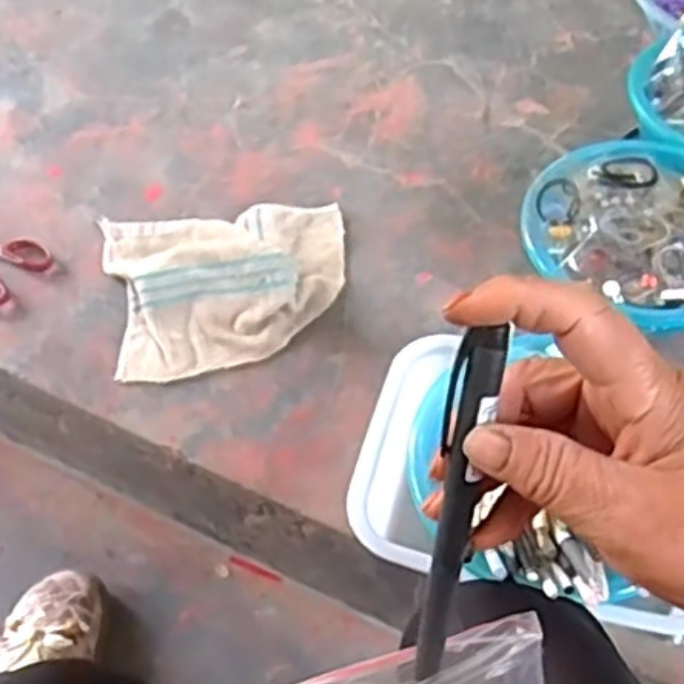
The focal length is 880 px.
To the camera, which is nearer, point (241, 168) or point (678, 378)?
point (678, 378)

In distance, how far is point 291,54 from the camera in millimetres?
1118

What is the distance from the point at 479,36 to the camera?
1138mm

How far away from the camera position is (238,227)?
0.91m

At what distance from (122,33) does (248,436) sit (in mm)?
611

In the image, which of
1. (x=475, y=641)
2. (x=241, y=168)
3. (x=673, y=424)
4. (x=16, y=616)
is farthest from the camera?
(x=241, y=168)

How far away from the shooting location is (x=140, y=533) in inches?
36.31

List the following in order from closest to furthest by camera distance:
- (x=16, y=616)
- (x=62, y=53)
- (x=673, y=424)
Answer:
1. (x=673, y=424)
2. (x=16, y=616)
3. (x=62, y=53)

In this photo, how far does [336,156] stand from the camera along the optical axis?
100.4 cm

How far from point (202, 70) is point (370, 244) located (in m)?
0.35

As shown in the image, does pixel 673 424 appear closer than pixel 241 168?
Yes

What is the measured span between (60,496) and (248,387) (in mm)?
276

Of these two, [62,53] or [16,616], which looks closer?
[16,616]

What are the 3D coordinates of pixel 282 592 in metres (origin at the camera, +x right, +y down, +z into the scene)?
(-0.060, 0.252, 0.872)

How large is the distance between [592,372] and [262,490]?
528 mm

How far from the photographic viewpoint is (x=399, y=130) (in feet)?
3.37

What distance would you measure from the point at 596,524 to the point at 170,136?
0.86 meters

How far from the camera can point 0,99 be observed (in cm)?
106.4

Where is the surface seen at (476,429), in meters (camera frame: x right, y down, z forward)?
(0.043, 0.028, 0.275)

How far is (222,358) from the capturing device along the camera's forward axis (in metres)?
0.83

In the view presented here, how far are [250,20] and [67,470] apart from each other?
604 mm

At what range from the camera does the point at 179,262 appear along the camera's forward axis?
34.04 inches

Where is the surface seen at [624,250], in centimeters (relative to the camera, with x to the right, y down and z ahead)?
(25.4, -8.2, 78.7)
